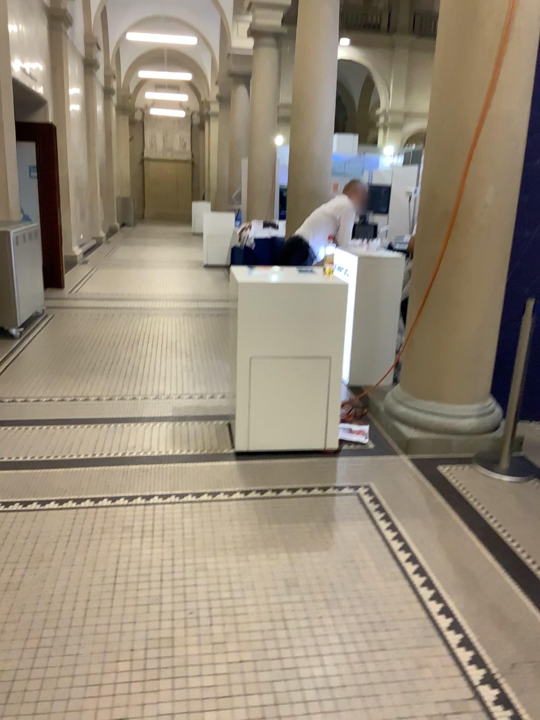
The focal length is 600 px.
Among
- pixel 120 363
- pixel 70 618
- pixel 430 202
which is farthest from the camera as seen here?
pixel 120 363

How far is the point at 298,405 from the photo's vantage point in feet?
11.1

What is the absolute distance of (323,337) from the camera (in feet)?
10.7

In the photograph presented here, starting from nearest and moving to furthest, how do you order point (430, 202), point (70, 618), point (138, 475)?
point (70, 618)
point (138, 475)
point (430, 202)

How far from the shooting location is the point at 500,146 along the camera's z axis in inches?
126

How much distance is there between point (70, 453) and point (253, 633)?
5.65 feet

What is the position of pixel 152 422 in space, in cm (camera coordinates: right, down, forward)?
(-74, 44, 381)

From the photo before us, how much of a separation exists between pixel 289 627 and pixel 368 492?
1.08m

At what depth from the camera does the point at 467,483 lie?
3.16m

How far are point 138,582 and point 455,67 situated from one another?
114 inches

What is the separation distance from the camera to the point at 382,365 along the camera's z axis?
4594 mm

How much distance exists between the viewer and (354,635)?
205cm

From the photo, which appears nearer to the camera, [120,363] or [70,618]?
[70,618]

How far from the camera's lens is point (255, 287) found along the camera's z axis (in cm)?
318

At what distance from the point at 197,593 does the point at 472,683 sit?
0.98 meters

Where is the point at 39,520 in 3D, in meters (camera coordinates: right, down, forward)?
(-1.02, 0.75, 2.68)

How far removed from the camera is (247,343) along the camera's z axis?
320 centimetres

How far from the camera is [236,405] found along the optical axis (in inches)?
130

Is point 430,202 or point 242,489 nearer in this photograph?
point 242,489

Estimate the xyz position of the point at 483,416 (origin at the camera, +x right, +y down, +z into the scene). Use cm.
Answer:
(130, 39, 363)

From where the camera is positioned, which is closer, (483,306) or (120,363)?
(483,306)

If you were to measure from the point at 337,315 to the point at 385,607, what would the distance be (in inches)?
60.5

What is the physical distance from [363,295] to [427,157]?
1.40 m
